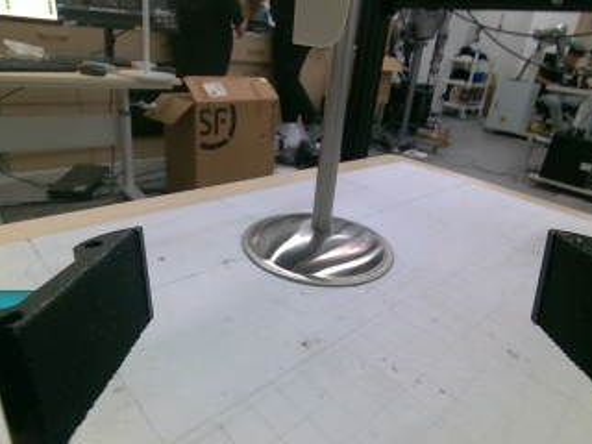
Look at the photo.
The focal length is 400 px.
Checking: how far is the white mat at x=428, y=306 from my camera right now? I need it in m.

0.325 m.

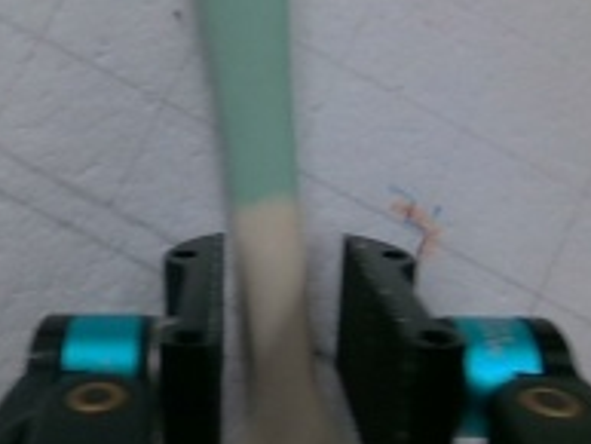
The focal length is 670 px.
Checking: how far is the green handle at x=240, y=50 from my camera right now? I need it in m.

0.114 m.

